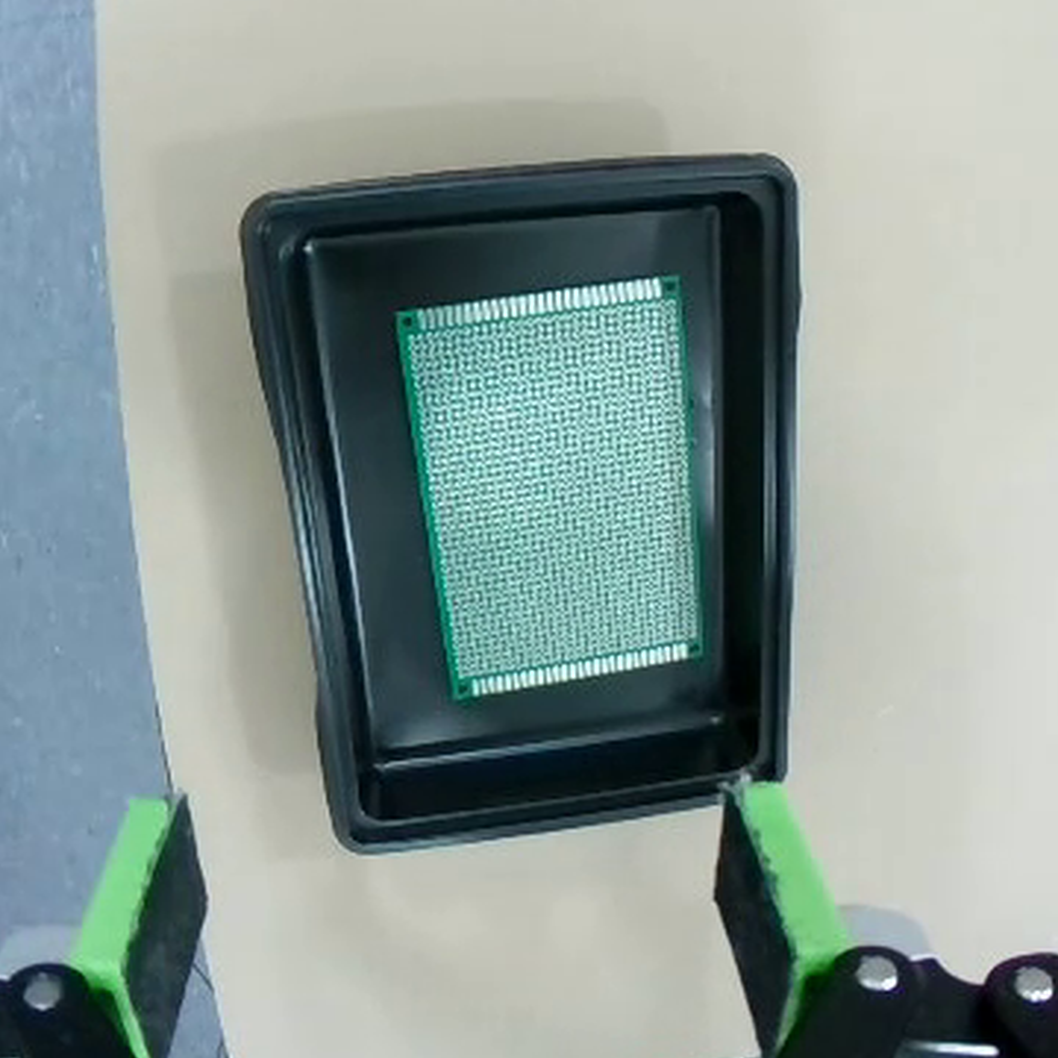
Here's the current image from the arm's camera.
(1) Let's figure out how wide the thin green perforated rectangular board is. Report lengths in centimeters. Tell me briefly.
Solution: Best guess: 7.8 centimeters.
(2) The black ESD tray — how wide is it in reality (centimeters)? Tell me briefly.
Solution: About 13.0 centimeters, judging by the image.
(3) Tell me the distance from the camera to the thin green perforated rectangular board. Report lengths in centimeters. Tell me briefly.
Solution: Roughly 29.1 centimeters from the viewpoint.
